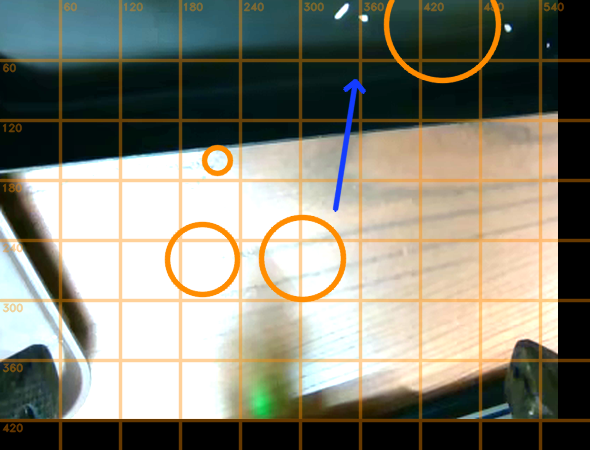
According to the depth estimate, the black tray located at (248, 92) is 19 centimetres from the camera.
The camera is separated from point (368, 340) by 28 centimetres.
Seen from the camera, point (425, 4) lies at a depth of 19 centimetres.
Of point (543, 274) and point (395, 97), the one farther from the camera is point (543, 274).
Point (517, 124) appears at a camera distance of 22 centimetres.
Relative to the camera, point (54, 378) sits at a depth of 10 centimetres.
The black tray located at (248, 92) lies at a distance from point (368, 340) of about 17 centimetres.
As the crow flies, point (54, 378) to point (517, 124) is 22 centimetres.
